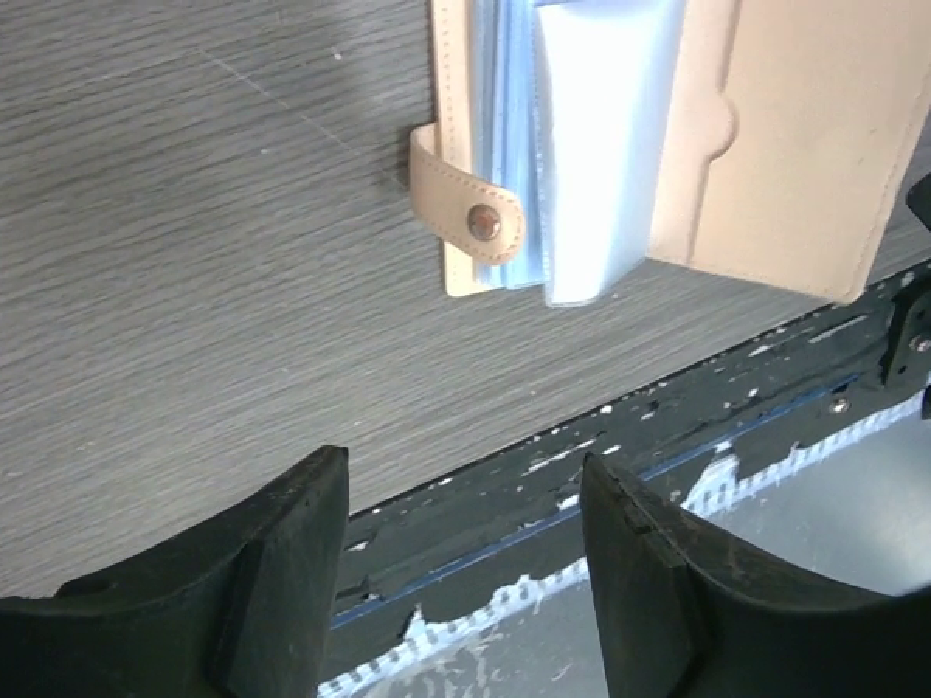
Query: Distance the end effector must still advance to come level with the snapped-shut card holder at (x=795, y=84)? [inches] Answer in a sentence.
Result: For the fingertips to be even with the snapped-shut card holder, the arm must advance 5 inches.
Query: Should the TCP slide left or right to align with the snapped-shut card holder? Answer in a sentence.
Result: Compared with the jaws, the snapped-shut card holder is off to the right.
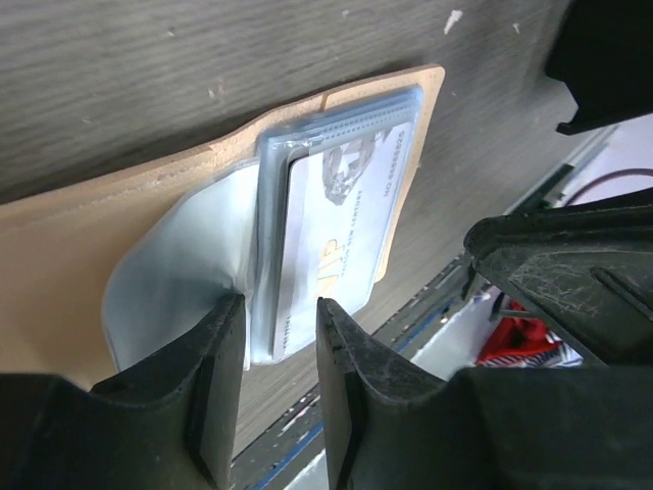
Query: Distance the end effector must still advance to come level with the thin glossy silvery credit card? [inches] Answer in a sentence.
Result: For the fingertips to be even with the thin glossy silvery credit card, the arm must advance 1 inch.
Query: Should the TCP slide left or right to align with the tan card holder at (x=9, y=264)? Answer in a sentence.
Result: Compared with the jaws, the tan card holder is off to the left.
